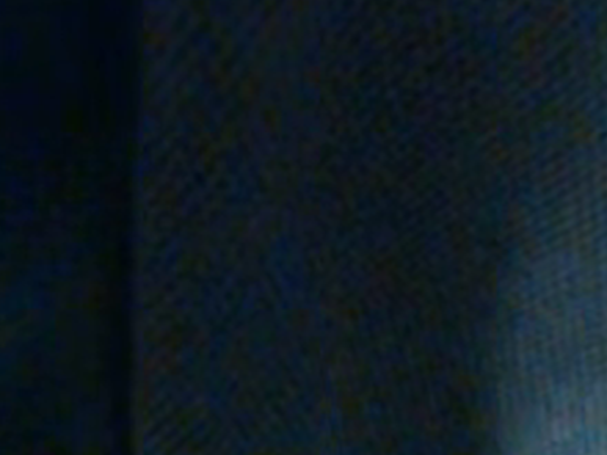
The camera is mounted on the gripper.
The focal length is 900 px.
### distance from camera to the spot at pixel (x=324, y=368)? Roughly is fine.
8 cm

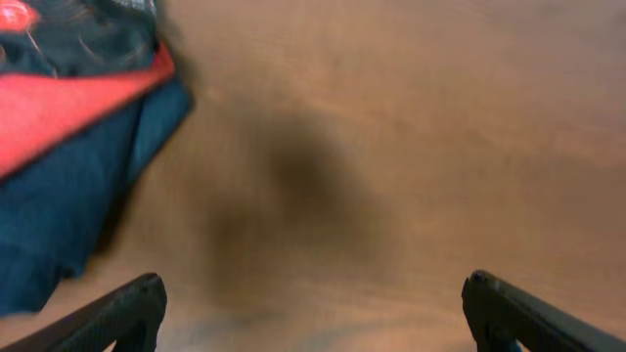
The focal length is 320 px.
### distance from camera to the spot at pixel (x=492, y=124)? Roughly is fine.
35 cm

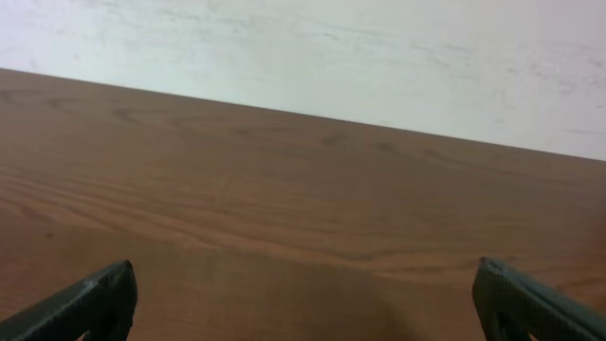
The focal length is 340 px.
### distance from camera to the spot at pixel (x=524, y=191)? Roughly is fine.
49 cm

